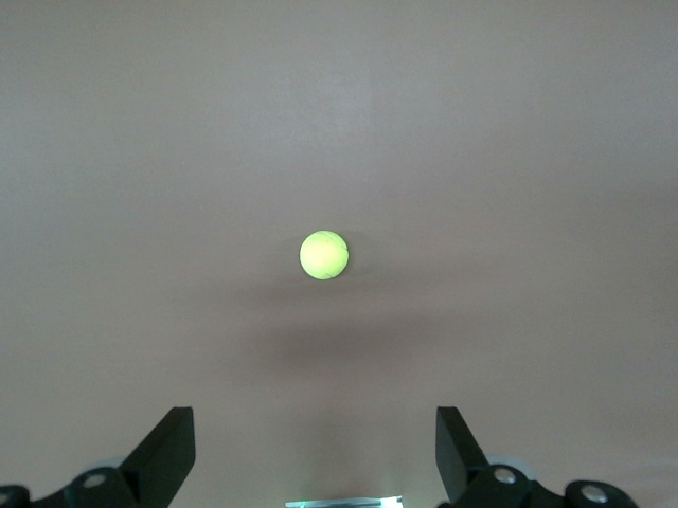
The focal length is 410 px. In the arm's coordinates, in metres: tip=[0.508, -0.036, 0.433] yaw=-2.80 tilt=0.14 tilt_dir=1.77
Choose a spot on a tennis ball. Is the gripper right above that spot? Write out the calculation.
Tennis ball: at (323, 254)
Going straight down, the gripper lands at: (340, 238)
Gap right in the image ≈ -0.022 m
Gap up in the image ≈ -0.017 m
Image right, in the arm's axes = (cos(yaw), sin(yaw)) = (cos(-2.80), sin(-2.80)) = (-0.942, -0.335)
Image up, in the arm's axes = (-sin(yaw), cos(yaw)) = (0.335, -0.942)
Move = gap right × image right + gap up × image up = -0.022 × (-0.942, -0.335) + (-0.017) × (0.335, -0.942) = (0.015, 0.023) m
Target = tip + move = (0.508, -0.036) + (0.015, 0.023) = (0.523, -0.013) m
Length of the move = √(0.015² + 0.023²) = 0.027 m
Lined up (within 0.02 m)? 0.027 ≥ 0.02, so no
